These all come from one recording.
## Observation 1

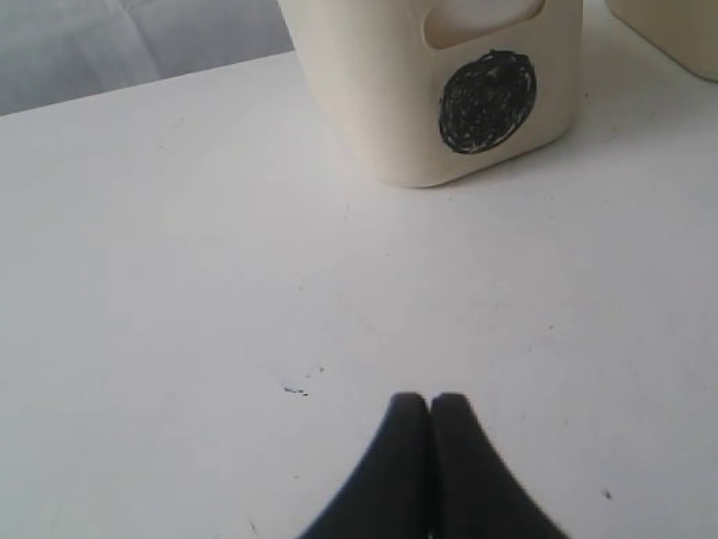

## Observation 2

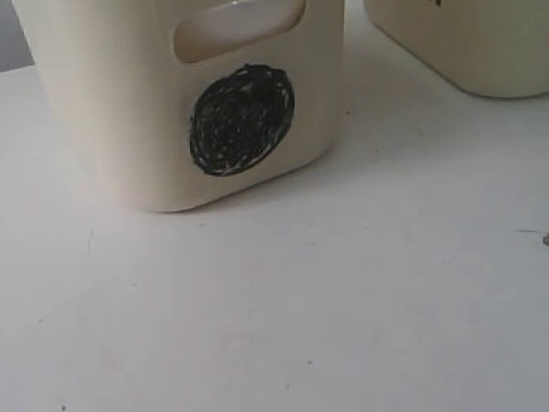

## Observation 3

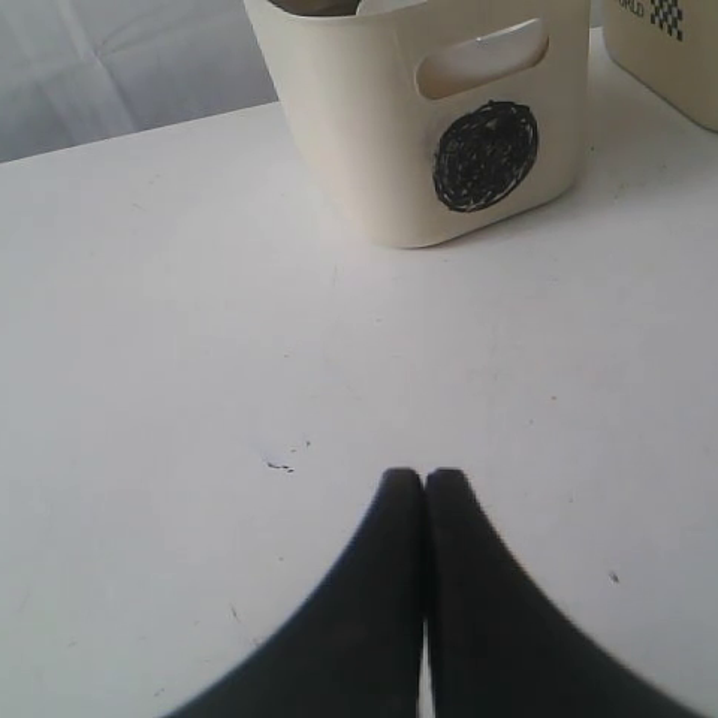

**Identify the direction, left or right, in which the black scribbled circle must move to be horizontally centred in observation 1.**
left

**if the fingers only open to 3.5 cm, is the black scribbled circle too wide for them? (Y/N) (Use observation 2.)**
Y.

